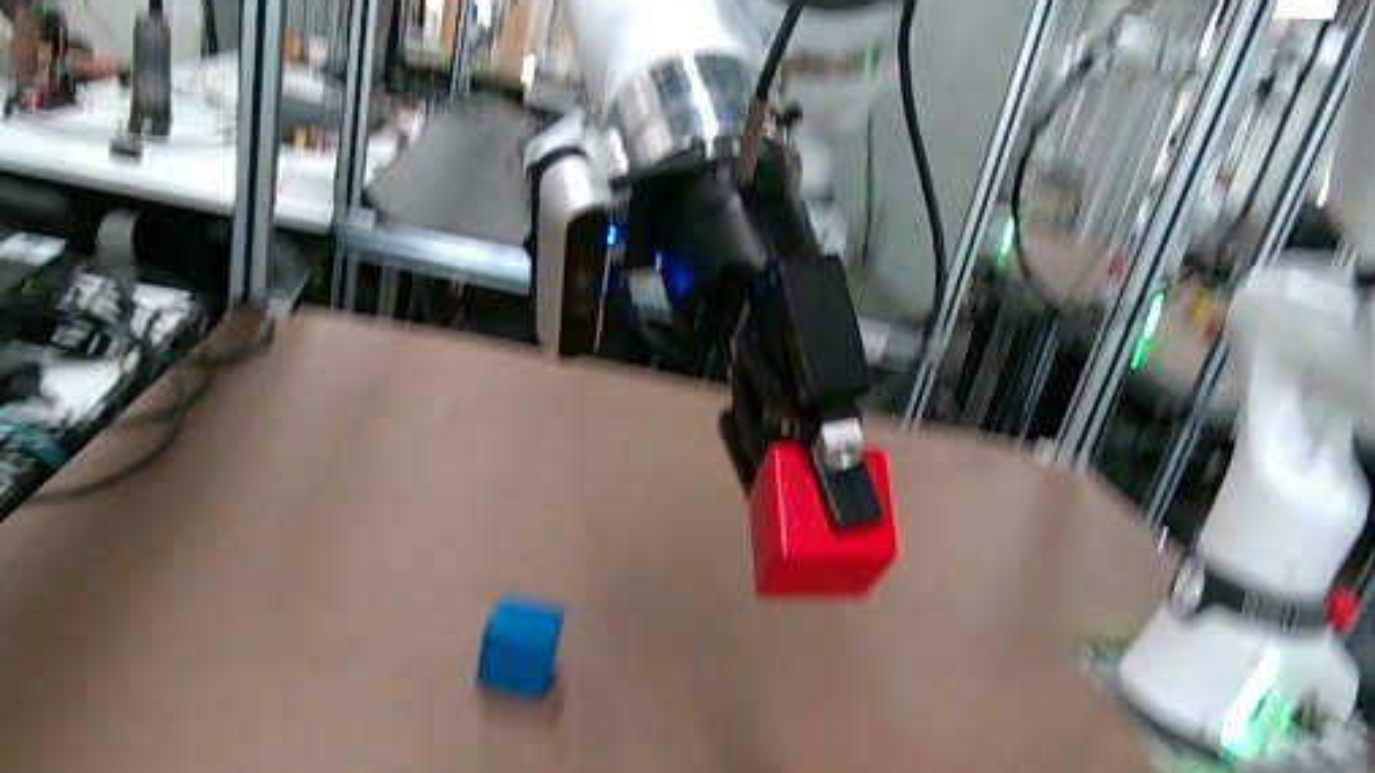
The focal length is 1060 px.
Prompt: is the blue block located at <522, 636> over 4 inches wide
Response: no

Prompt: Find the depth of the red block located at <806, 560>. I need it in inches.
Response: 19.0 inches

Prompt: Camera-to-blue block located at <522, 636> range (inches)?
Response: 28.8 inches

